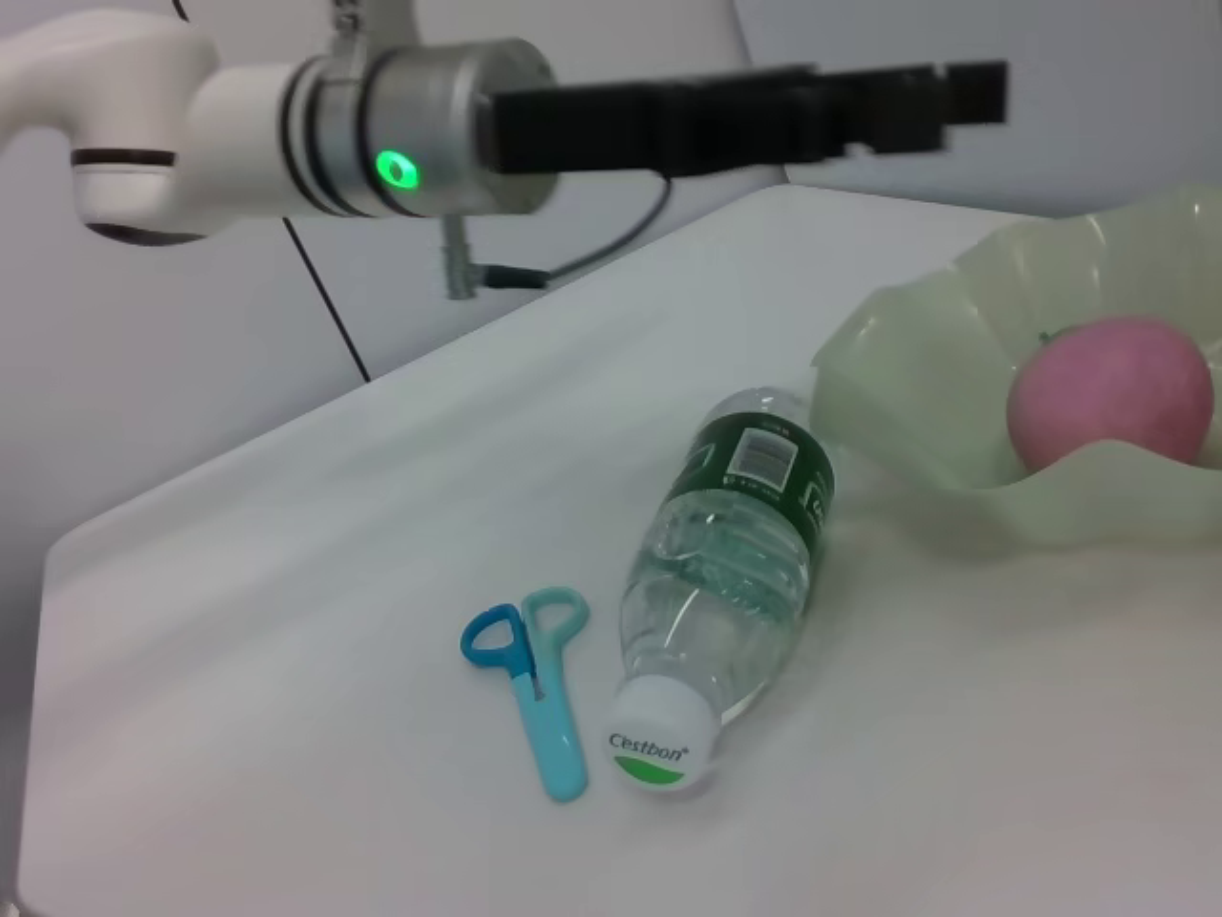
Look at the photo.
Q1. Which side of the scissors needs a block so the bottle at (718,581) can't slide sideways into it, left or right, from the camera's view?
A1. Right

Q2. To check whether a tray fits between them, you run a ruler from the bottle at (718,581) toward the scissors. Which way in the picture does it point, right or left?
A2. Left

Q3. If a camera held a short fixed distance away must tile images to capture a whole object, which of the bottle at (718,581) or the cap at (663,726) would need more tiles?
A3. The bottle

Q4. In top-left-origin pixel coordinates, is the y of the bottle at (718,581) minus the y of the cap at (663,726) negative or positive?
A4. Negative

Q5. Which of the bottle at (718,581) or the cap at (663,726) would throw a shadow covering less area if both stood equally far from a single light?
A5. The cap

